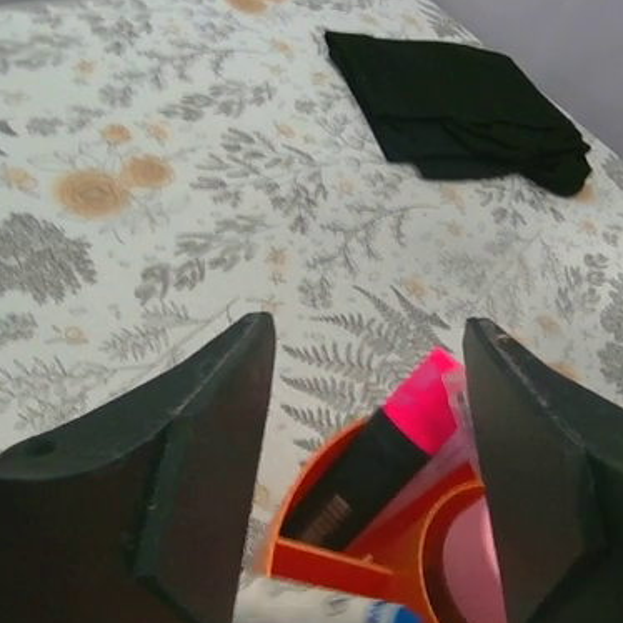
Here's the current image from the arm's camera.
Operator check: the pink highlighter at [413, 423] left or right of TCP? right
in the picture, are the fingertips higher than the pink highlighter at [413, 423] yes
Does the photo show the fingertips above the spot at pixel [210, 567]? yes
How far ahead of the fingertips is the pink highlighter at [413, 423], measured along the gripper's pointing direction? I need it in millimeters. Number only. 25
